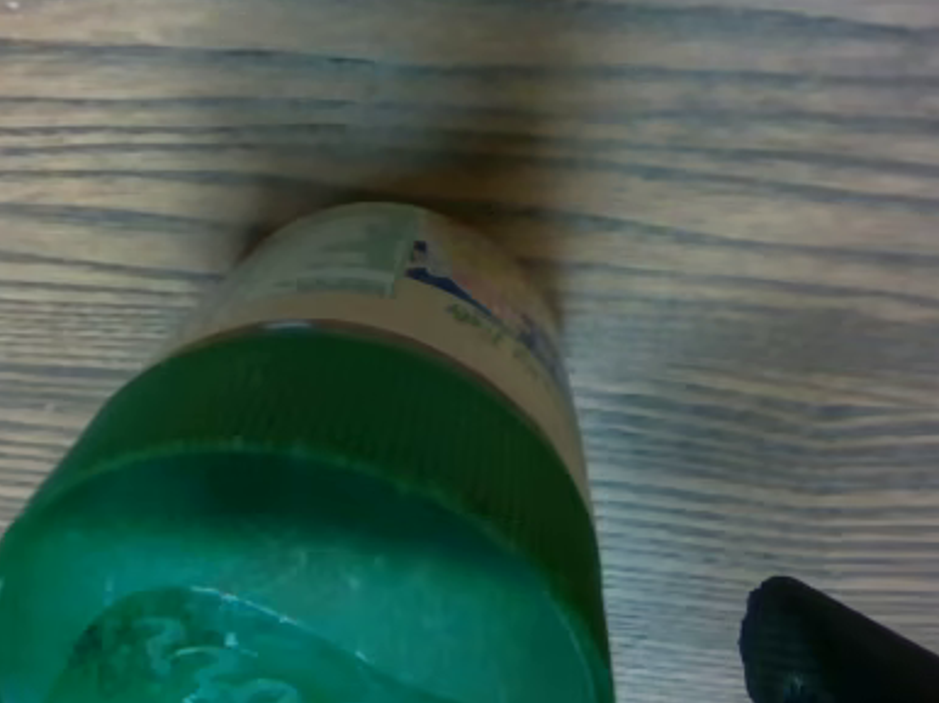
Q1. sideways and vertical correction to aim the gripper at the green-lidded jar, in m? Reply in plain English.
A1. Shift 0.007 m left and 0.018 m up.

